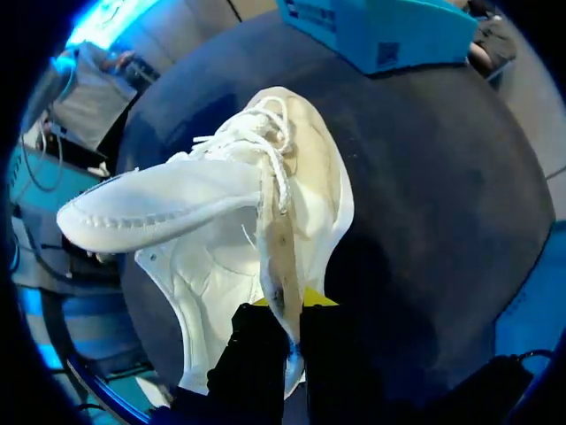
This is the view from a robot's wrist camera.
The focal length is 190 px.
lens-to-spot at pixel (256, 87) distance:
25.2 cm.
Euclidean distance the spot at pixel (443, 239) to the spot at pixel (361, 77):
25.0 cm.
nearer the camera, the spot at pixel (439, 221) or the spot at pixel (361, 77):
The spot at pixel (439, 221).
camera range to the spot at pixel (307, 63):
23.9 cm.
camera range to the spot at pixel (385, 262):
17.0 cm.
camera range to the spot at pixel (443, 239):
15.6 cm.
